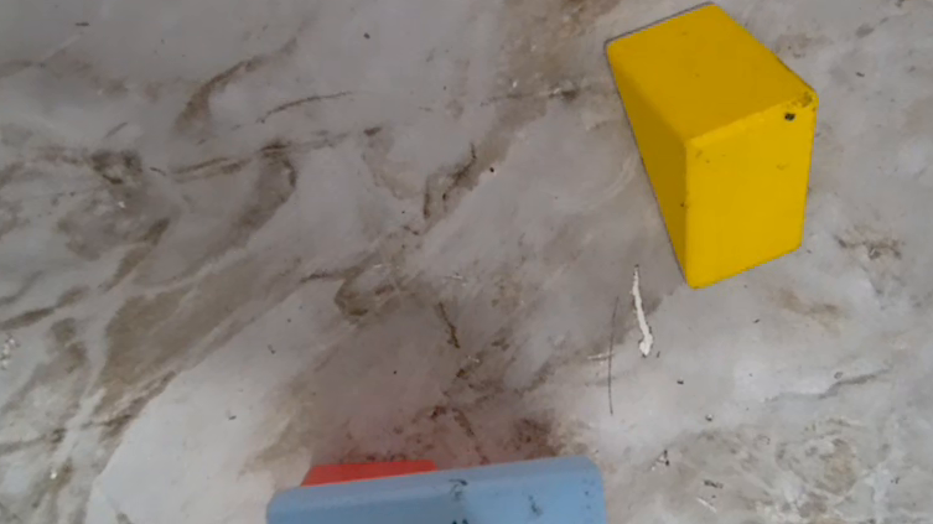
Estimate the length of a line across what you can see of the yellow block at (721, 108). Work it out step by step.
Physical span ≈ 5.7 cm
Edges: (687, 13), (775, 256)
Apparent span = √((775 - 687)² + (256 - 13)²) = 258 px
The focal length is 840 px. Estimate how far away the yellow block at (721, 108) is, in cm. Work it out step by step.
Distance from the camera = focal length · physical span / apparent span = 840 · 5.7 / 258 = 18.6 cm
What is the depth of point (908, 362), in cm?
20.1
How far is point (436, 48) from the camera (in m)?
0.196
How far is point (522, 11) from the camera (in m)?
0.198
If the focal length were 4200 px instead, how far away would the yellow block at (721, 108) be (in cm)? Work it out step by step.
Distance from the camera = focal length · physical span / apparent span = 4200 · 5.7 / 258 = 92.8 cm
